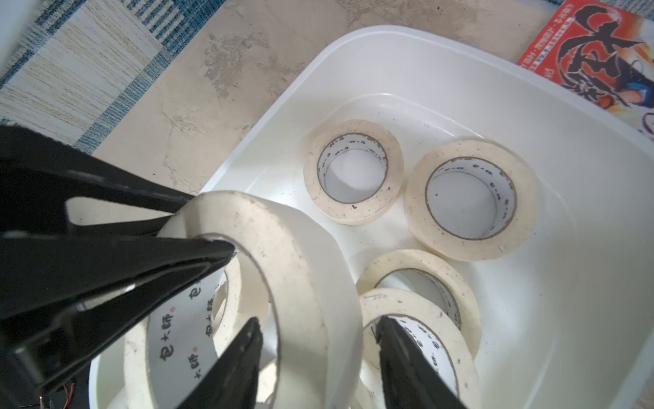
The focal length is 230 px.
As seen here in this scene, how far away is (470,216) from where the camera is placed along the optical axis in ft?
0.850

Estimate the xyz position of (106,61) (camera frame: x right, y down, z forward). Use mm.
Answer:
(-395, -239, 417)

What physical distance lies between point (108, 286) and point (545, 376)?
334mm

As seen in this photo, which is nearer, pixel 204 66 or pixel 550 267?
pixel 550 267

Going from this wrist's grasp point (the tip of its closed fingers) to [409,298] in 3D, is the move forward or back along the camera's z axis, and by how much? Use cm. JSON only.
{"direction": "forward", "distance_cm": 9.0}

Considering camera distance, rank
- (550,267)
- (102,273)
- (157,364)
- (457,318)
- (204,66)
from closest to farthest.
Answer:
(102,273) → (157,364) → (457,318) → (550,267) → (204,66)

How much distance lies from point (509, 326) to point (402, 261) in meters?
0.123

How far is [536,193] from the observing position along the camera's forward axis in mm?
219

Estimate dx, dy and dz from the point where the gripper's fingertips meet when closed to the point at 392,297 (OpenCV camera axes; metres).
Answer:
(0.055, 0.020, 0.088)

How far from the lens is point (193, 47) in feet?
1.411

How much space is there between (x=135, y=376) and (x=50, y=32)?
523 mm

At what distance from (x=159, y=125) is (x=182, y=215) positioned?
1.285ft

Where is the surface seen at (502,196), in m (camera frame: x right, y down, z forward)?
(0.188, -0.006, 0.240)

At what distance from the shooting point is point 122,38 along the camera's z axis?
1.360 ft

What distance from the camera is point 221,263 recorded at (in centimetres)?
12.1

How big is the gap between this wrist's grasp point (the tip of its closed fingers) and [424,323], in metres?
0.121

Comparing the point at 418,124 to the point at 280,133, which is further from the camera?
the point at 418,124

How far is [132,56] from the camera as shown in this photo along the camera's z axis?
438 millimetres

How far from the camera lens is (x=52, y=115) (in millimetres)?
410

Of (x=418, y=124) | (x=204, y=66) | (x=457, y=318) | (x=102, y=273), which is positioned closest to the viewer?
(x=102, y=273)

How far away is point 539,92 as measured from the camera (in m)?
0.195

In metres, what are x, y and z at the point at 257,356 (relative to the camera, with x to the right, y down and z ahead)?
(-0.025, 0.055, 0.088)

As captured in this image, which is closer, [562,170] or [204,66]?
[562,170]

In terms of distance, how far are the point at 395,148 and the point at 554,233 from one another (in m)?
0.181

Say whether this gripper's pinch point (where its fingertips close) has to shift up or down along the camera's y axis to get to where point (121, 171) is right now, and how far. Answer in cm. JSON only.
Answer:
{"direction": "up", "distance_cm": 6.3}

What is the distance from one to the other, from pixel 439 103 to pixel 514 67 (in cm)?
8.1

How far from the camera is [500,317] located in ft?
0.761
